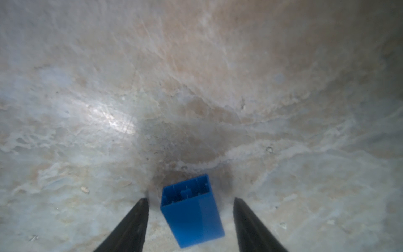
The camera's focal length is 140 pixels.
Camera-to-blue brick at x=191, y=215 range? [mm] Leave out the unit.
85
